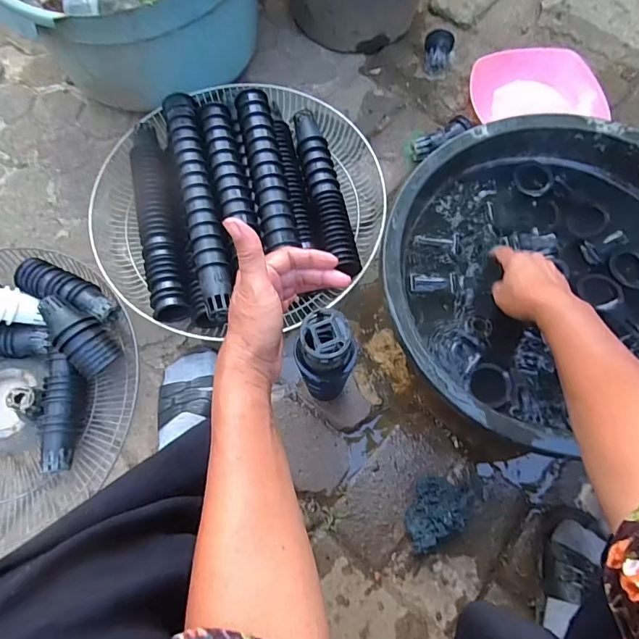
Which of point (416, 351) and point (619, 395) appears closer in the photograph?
point (619, 395)

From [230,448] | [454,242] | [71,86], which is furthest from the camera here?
[71,86]

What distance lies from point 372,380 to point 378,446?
94mm

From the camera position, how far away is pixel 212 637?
218mm

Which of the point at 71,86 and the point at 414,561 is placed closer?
the point at 414,561

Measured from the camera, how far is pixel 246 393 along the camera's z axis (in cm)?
29.9

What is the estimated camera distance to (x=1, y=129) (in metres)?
0.762

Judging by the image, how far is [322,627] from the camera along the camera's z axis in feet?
0.835

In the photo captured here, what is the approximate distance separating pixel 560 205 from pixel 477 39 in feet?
1.572

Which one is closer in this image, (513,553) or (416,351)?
(416,351)

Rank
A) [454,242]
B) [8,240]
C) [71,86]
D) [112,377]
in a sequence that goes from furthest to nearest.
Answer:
[71,86], [8,240], [112,377], [454,242]

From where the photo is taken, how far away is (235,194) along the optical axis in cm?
61.5

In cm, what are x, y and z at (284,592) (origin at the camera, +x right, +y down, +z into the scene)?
(-2.0, 15.4, 24.3)

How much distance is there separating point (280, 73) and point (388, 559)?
821 mm

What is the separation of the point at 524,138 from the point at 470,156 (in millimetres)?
81

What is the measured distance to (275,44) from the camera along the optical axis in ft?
2.762

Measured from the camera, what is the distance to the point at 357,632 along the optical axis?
1.762ft

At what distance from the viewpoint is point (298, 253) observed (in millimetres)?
353

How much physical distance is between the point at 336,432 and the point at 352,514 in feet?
0.359

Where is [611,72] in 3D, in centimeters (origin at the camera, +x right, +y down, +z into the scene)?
(56.5, -47.9, 83.6)

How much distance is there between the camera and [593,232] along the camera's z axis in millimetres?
567

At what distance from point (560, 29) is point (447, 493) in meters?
0.905

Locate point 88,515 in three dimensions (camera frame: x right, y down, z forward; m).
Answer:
(-0.155, 0.131, 0.288)
